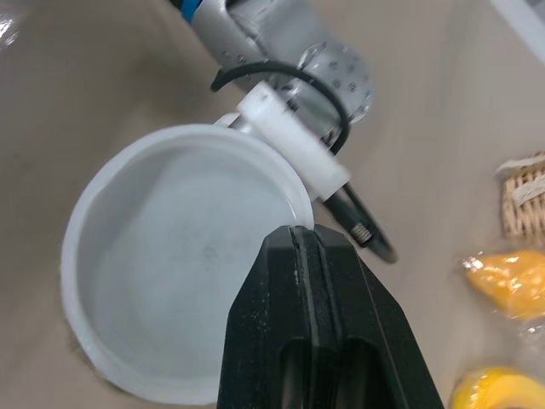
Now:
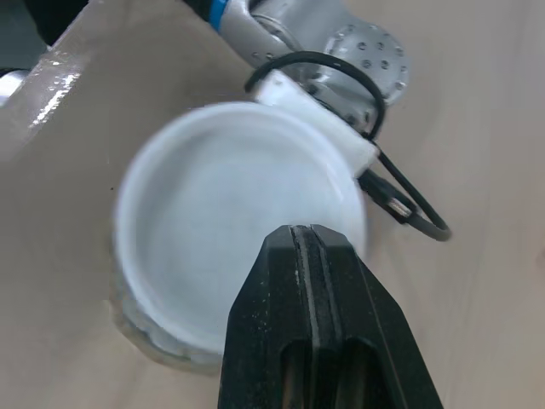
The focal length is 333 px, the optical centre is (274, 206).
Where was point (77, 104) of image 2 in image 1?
[7, 70]
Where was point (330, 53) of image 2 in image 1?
[304, 67]
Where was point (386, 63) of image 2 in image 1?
[354, 85]
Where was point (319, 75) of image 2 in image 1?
[291, 87]
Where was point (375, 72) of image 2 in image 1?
[343, 92]
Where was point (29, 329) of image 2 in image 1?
out of view
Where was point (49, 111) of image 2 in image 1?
out of view
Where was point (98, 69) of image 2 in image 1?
[38, 34]
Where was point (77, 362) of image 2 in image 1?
out of view
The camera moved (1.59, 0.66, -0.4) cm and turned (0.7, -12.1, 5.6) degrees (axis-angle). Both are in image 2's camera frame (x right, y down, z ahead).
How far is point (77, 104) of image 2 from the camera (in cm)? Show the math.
Match in image 1: (7, 70)
Lens distortion: too large to triangulate
Depth ≈ 22.0 cm
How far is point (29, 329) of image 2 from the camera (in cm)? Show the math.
Match in image 1: out of view, so can't triangulate
Depth ≈ 18.0 cm
